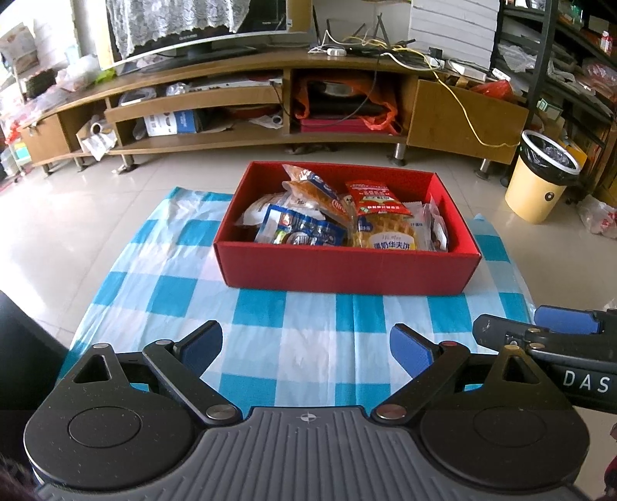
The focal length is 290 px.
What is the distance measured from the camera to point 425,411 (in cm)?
6.2

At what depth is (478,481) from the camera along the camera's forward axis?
0.034 m

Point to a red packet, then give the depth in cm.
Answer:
(376, 199), 33.4 cm

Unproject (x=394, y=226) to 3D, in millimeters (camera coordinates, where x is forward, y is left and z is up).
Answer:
(320, -99, 41)

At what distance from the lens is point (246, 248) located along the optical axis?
275 millimetres

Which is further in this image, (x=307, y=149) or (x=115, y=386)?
(x=307, y=149)

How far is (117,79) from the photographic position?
2.922 ft

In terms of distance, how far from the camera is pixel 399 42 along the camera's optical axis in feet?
2.680

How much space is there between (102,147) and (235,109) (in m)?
0.596

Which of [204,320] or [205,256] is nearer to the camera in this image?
[204,320]

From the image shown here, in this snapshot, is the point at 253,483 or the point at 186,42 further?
the point at 186,42

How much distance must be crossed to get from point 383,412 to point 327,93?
1001mm

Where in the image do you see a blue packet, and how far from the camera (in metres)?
(298, 229), 0.298 metres

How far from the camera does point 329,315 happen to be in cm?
30.5

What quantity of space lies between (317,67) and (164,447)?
929mm

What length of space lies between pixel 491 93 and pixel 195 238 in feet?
3.086

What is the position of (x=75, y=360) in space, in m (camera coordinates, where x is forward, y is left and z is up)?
(0.246, 0.278, -0.119)

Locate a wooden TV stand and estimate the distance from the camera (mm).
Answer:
(269, 100), 765 mm

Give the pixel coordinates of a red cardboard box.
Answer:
(347, 270)

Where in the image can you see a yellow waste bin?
(540, 181)

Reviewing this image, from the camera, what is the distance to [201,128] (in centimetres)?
93.9

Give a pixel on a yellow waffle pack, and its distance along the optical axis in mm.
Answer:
(388, 237), 317 mm

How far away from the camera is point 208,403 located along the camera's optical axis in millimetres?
63
